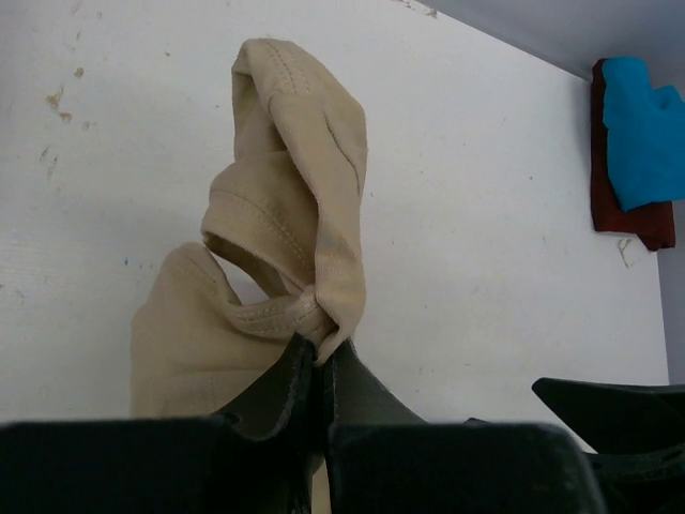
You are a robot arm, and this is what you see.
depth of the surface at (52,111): 12.2 in
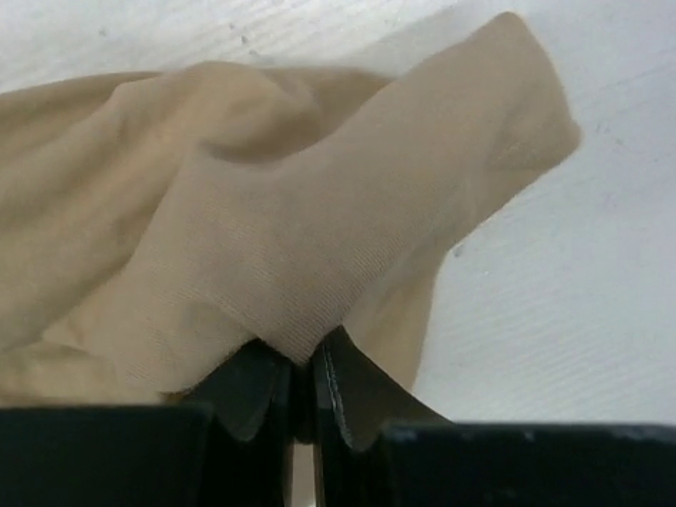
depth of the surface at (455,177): 6.3 in
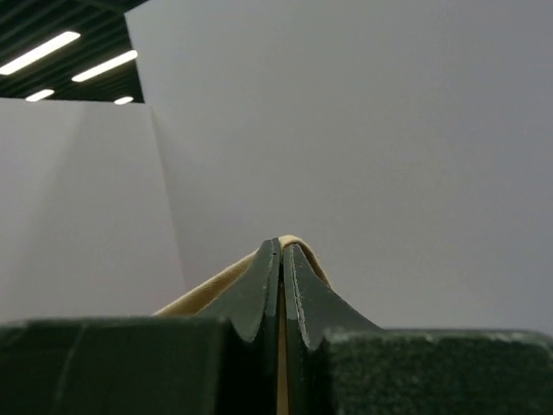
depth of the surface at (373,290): 37.0 in
